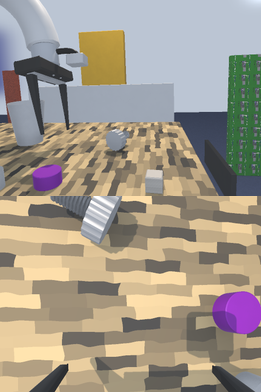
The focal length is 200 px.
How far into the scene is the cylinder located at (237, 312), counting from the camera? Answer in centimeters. 20.3
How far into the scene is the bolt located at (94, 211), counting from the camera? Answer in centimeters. 15.8
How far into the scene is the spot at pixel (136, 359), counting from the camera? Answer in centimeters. 20.0
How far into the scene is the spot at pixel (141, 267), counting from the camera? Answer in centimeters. 20.9
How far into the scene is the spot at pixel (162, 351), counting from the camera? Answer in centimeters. 20.6
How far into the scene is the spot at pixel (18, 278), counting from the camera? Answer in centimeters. 18.2
